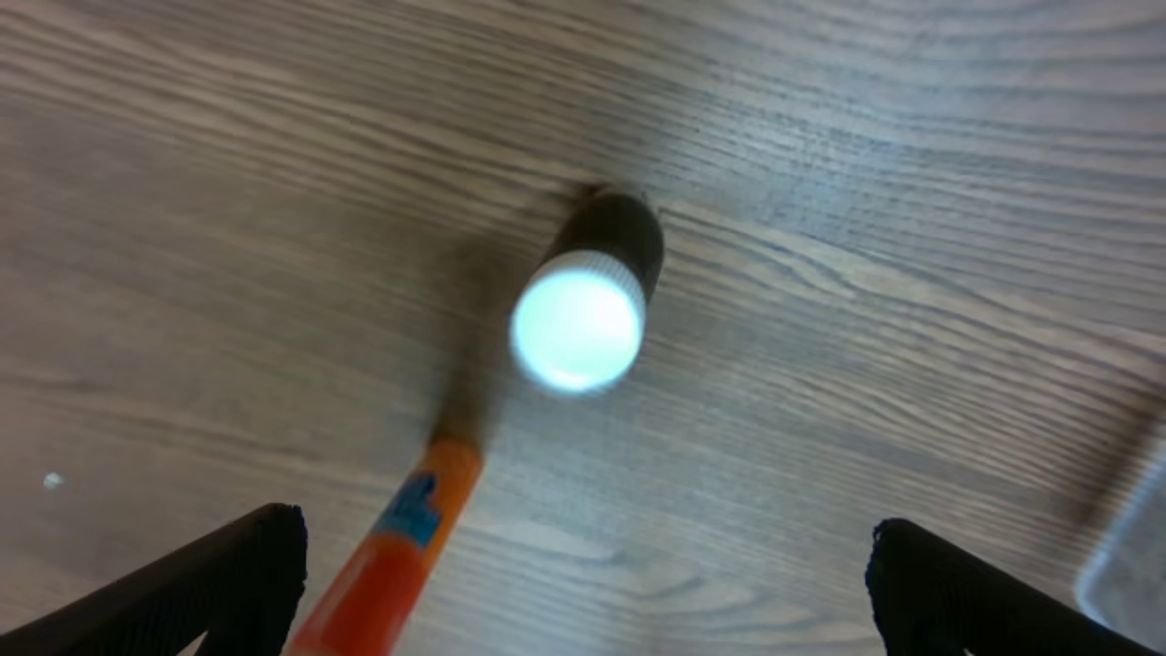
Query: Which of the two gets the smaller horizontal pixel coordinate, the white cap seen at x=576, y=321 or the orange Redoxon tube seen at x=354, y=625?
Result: The orange Redoxon tube
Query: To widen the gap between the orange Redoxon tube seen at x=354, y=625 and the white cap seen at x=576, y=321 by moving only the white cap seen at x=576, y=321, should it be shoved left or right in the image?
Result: Right
